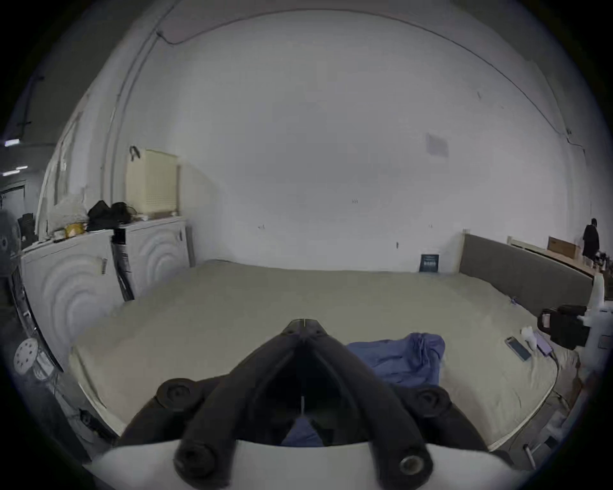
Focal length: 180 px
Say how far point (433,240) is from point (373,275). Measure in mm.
594 millimeters
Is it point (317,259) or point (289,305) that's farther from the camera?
point (317,259)
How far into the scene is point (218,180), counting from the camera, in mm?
1197 millimeters
